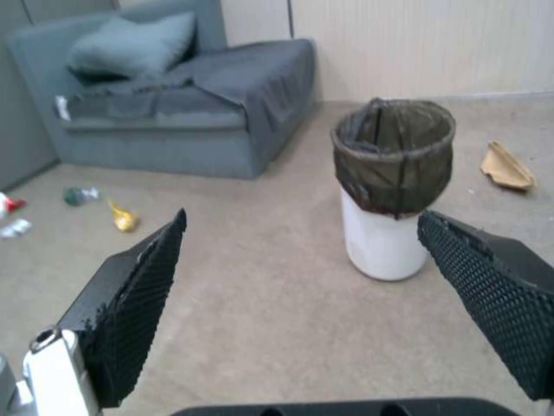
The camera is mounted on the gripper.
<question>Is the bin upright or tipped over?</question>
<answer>The bin is standing upright.</answer>
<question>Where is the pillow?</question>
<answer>On the sofa</answer>
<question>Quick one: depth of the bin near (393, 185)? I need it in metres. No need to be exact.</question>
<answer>Approximately 0.6 metres</answer>
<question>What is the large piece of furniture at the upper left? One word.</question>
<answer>Sofa</answer>
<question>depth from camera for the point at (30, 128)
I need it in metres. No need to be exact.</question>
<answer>Approximately 1.6 metres</answer>
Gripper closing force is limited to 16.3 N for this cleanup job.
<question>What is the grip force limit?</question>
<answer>16.3 N</answer>
